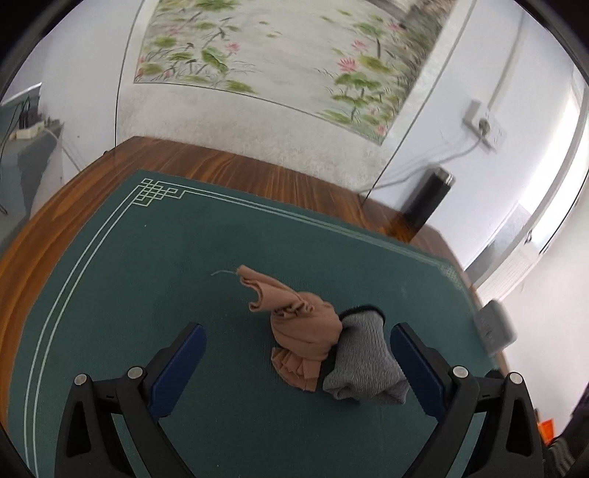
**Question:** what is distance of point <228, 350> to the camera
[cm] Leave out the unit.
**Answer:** 18.4

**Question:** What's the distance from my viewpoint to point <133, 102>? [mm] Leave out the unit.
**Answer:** 346

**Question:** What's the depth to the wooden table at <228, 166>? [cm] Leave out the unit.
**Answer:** 43.3

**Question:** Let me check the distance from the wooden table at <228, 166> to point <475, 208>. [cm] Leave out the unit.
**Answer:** 81.3

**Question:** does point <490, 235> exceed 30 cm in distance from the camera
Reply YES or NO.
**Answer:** YES

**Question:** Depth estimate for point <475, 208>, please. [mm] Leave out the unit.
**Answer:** 624

